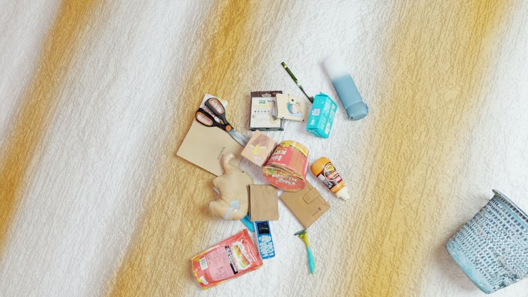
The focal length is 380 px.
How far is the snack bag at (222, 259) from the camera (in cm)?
118.3
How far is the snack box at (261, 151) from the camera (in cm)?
120.9
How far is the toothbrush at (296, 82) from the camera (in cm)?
127.0
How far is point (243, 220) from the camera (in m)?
1.224
